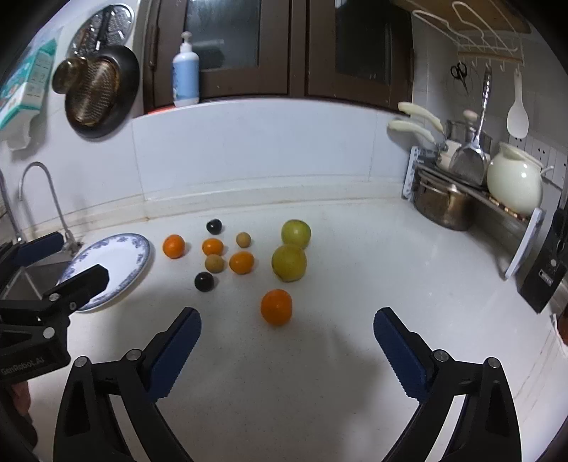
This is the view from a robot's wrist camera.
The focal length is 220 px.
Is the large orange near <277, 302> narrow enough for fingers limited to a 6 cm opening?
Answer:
yes
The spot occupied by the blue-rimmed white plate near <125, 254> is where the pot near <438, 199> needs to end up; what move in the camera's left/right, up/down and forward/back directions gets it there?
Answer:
left 68.0 cm, then down 12.9 cm, then back 10.4 cm
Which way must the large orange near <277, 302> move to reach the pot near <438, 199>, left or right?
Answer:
right
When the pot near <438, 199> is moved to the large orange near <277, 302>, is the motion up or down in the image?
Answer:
down
